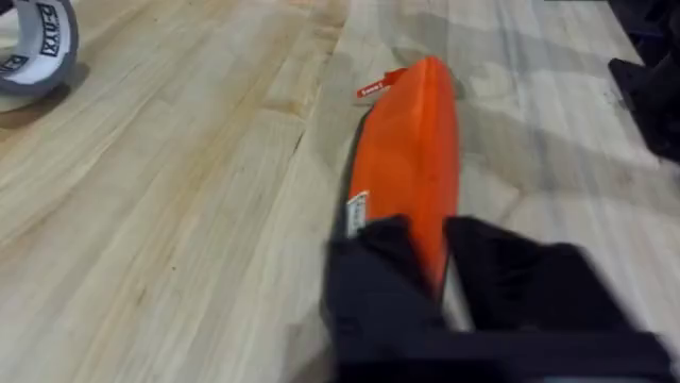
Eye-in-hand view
(1) Depth check: is the spot at (656, 117) in front of the small white label at (357, 214) from the camera's point of view? (Y/N)
Solution: N
(2) camera distance: the table at (170, 214) less than the spot at (328, 60)? (Y/N)
Solution: Y
(3) quick q: the spot at (221, 47) under 38 inches from the cam? (Y/N)
Solution: Y
(4) Estimate the distance between the camera and the spot at (591, 45). Don't use digits.
Solution: Twenty-three inches
(5) What's the distance from my viewpoint to the spot at (390, 201)? Don't use digits.
Solution: Nine inches
(6) Okay, the spot at (256, 101) versus the spot at (239, 225): which one's closer to the camera?
Solution: The spot at (239, 225)
(7) Measure the straight-line distance from the small white label at (357, 214) to the table at (170, 214). Don't use digits.
Solution: Five inches
